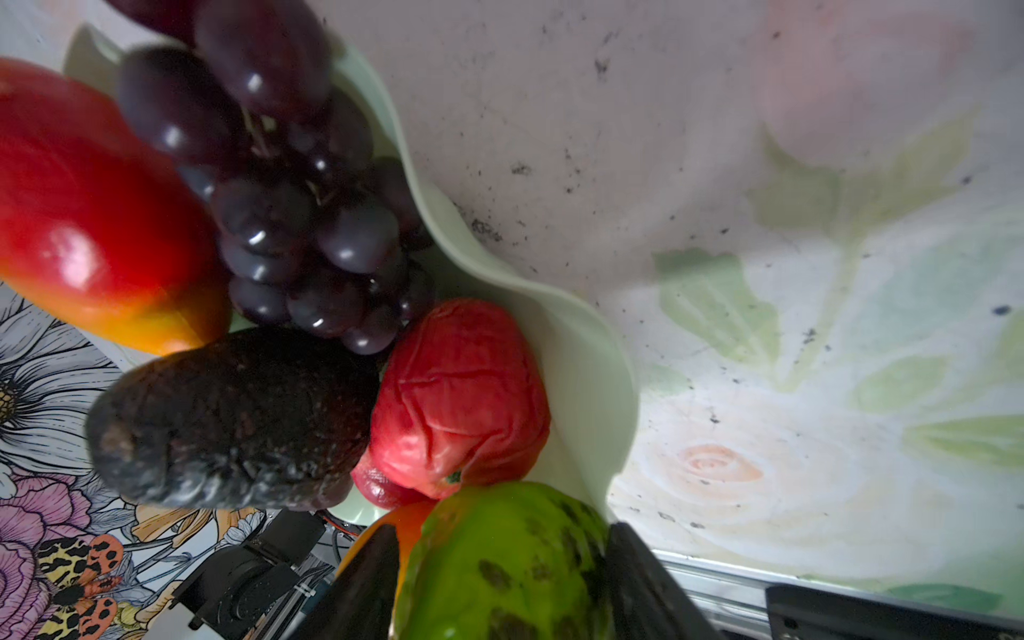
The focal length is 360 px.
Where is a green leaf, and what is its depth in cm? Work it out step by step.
Location: (709, 303)
Edge pixels: (654, 254), (779, 341)
Span in the image = sqrt((779 - 654)^2 + (341 - 254)^2) = 152 px
Physical span ≈ 4.9 cm
Depth = focal length * physical span / span in the image = 360 * 4.9 / 152 = 11.6 cm
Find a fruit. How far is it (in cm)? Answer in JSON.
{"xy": [232, 425], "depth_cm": 9.2}
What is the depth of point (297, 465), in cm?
10.2
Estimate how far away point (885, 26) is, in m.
0.074
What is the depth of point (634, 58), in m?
0.092
